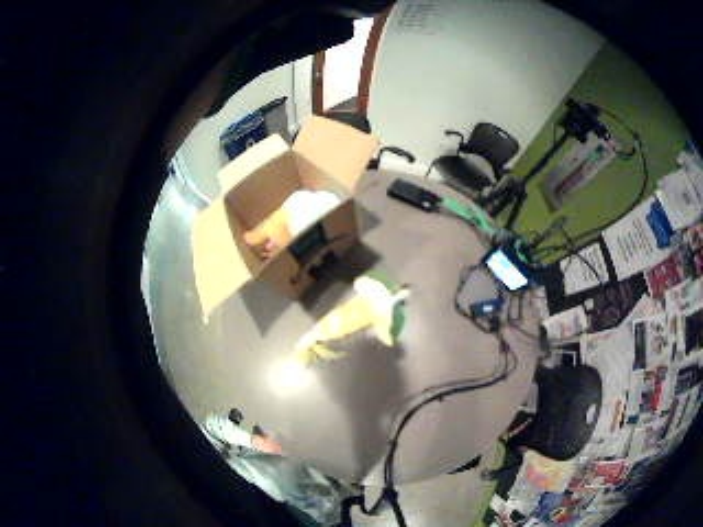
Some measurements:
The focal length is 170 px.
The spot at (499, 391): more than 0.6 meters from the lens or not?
No
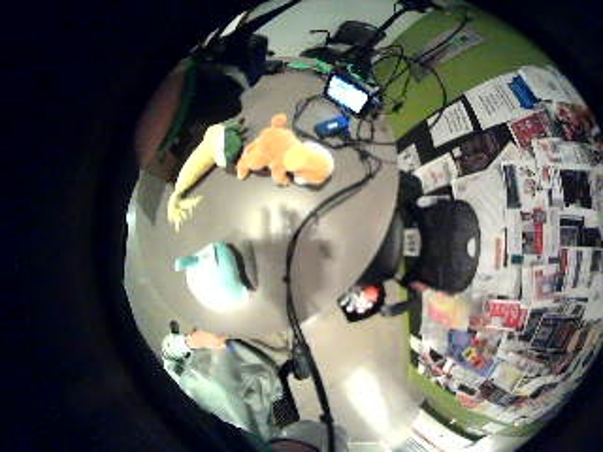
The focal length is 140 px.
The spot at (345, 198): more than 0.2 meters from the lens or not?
Yes
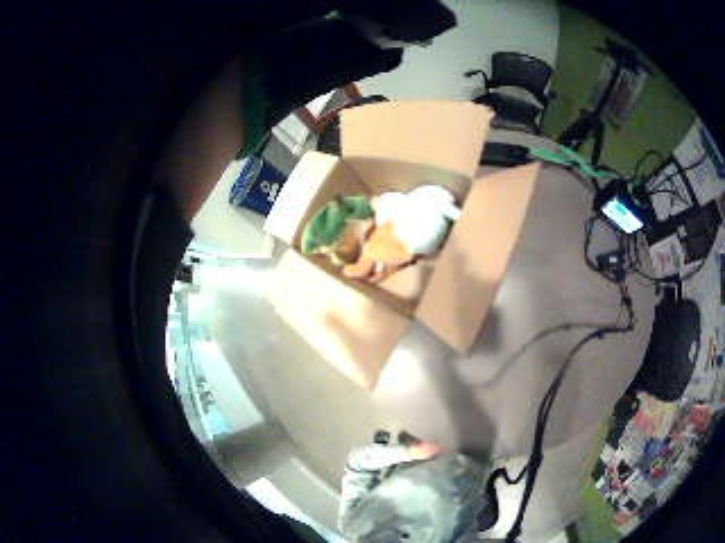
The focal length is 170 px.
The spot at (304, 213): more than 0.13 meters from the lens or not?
Yes
